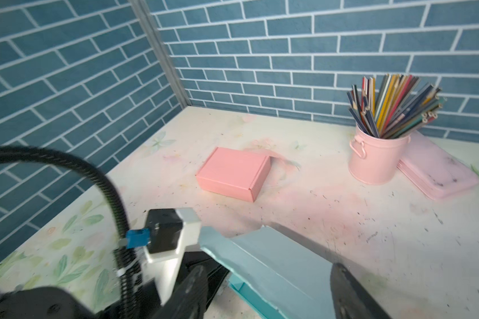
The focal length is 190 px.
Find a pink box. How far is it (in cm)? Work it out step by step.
Position in the image: (231, 174)
Endpoints: (226, 195), (238, 150)
Apparent size = √((238 - 226)² + (195 - 150)²) = 47 px
Actual size ≈ 11.0 cm
Depth = focal length × actual size / apparent size = 190 × 11.0 / 47 = 44.5 cm
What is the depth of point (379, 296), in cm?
28.4
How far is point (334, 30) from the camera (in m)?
0.448
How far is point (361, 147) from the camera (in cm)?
37.1
